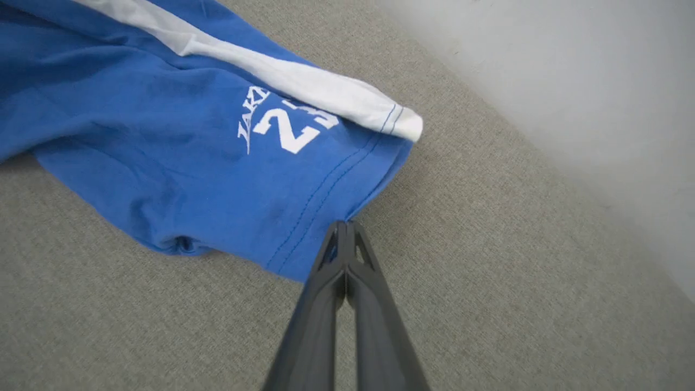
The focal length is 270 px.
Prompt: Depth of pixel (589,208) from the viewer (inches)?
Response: 8.9 in.

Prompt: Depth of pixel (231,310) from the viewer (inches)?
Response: 6.2 in.

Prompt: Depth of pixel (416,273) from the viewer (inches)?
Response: 7.1 in.

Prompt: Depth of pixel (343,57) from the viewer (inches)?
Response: 8.9 in.

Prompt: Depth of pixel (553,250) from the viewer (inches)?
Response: 8.1 in.

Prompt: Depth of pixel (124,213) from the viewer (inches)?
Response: 5.9 in.

